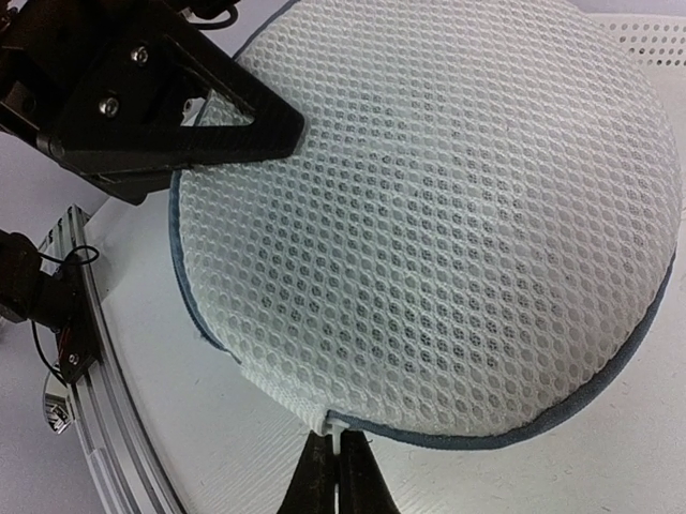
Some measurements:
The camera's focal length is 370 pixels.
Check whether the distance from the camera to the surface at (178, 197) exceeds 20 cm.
nope
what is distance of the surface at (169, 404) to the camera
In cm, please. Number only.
30.4
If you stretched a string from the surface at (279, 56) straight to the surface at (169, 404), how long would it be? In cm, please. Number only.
31.1
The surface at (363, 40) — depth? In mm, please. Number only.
113
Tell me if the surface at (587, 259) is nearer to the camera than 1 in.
nope
